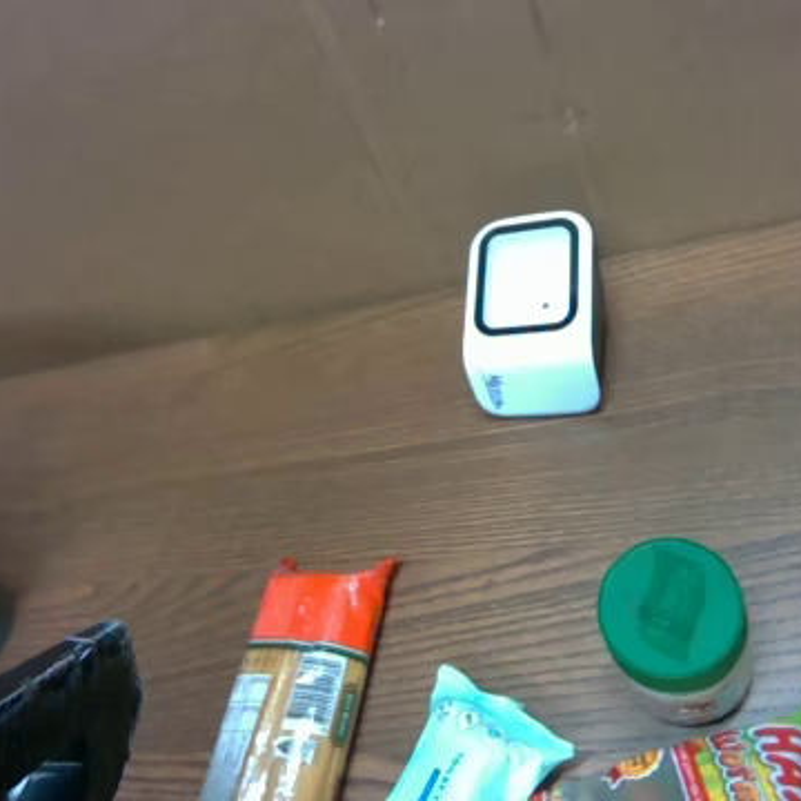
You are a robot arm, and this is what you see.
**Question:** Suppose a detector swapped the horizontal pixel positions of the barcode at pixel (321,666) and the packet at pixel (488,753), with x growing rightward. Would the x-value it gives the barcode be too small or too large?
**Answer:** too large

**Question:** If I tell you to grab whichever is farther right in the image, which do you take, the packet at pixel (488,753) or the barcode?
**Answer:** the packet

